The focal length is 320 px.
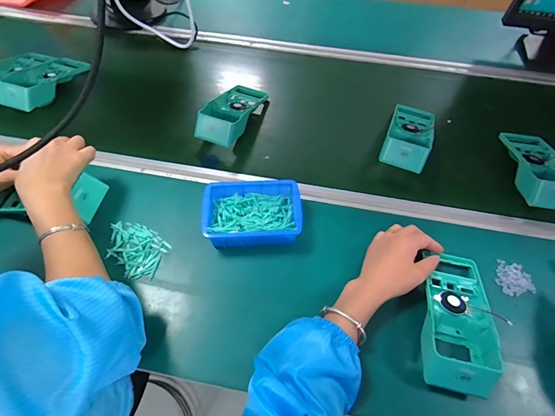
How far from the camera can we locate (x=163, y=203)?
1.791 feet

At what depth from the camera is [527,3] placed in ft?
2.446

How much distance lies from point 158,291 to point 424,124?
58.2 centimetres

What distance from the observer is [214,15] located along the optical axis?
4.993 ft

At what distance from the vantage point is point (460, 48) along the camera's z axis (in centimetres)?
89.6

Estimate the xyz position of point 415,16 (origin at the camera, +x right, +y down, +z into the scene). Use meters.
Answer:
(0.404, -0.561, 0.937)

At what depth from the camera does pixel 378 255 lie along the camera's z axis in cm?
45.1

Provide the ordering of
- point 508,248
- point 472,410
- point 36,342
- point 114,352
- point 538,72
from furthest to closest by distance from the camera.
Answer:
1. point 538,72
2. point 508,248
3. point 472,410
4. point 114,352
5. point 36,342

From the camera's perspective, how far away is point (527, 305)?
457mm

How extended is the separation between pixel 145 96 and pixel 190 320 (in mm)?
630

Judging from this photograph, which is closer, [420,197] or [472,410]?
[472,410]

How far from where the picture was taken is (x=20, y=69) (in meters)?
0.713

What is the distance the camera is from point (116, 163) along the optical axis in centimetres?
59.3

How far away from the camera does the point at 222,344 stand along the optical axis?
0.442m

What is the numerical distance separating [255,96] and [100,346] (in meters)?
0.541

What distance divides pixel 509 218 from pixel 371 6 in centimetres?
82.7

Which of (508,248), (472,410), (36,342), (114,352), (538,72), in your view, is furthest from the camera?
(538,72)

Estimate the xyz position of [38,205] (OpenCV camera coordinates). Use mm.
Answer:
(-302, -3, 406)

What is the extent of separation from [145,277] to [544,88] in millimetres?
930

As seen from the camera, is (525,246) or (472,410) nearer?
(472,410)

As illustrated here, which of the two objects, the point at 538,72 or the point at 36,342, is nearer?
the point at 36,342

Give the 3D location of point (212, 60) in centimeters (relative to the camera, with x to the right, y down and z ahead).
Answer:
(-17.0, -38.2, 83.1)

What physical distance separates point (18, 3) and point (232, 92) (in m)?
0.700
